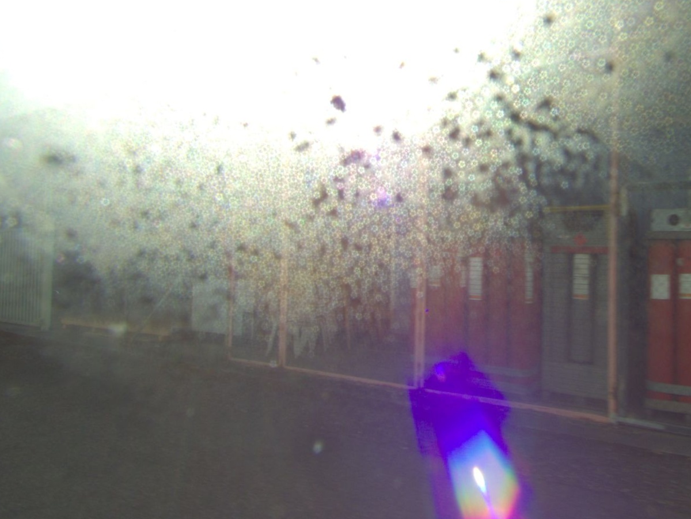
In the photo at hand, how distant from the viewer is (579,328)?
17.4 feet

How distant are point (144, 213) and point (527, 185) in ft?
64.9

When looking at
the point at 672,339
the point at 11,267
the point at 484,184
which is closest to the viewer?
the point at 672,339

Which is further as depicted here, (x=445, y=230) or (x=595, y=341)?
(x=445, y=230)

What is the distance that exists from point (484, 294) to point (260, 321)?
4.02 meters

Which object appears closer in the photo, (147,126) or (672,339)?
(672,339)

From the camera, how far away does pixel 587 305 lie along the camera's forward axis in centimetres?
527

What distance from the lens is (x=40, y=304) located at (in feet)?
36.5

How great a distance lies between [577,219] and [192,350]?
18.6ft

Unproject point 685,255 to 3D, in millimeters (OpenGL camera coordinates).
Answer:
(2999, 29, -4711)

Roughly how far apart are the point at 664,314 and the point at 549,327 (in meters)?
1.06

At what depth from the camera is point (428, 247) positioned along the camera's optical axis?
19.6 feet

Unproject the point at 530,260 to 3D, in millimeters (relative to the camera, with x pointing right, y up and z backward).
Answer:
(1807, -11, -5365)

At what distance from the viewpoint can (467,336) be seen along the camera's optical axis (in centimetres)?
589

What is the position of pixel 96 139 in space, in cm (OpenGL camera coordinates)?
(-834, 390, -1996)

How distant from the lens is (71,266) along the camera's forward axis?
15.1m

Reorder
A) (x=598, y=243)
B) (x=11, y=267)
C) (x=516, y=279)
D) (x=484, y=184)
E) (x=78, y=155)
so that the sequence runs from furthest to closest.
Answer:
(x=78, y=155) → (x=11, y=267) → (x=484, y=184) → (x=516, y=279) → (x=598, y=243)

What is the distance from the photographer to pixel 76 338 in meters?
9.78

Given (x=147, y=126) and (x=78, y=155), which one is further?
(x=78, y=155)

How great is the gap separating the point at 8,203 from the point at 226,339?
12.3 m

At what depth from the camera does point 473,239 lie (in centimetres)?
580

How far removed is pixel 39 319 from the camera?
10926 mm

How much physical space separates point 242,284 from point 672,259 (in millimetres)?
5834
